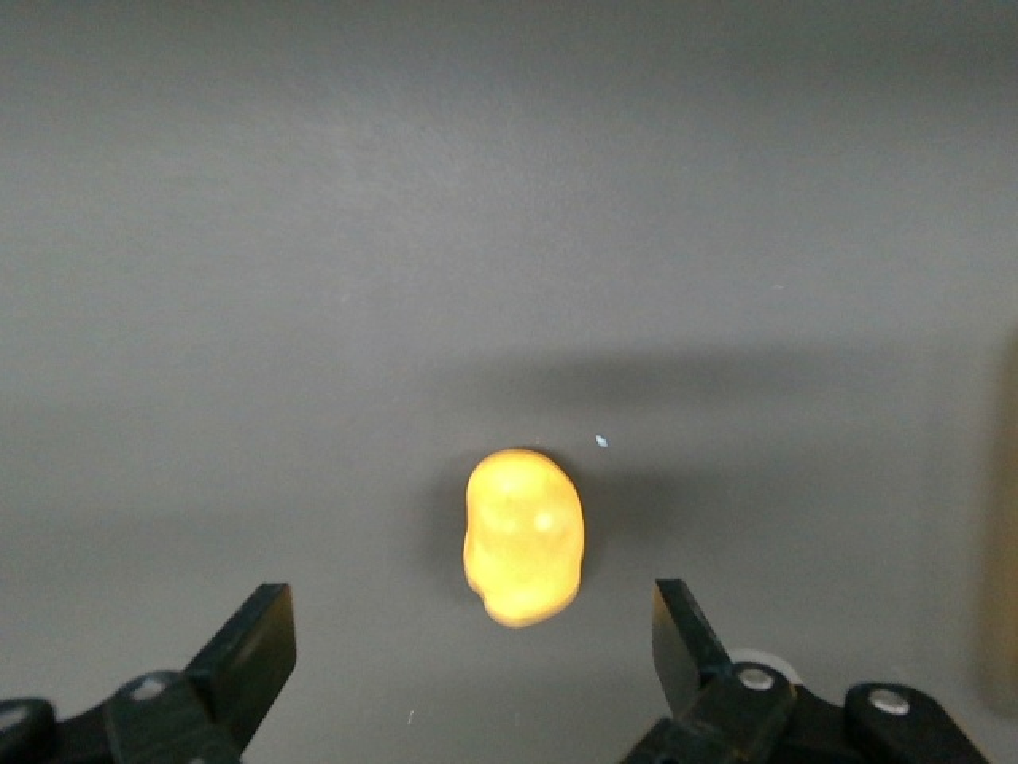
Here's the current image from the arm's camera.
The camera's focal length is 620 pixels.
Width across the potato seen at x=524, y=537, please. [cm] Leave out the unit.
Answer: 6.2
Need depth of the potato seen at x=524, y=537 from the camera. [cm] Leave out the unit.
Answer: 30.4
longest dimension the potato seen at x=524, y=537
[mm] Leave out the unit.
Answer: 93
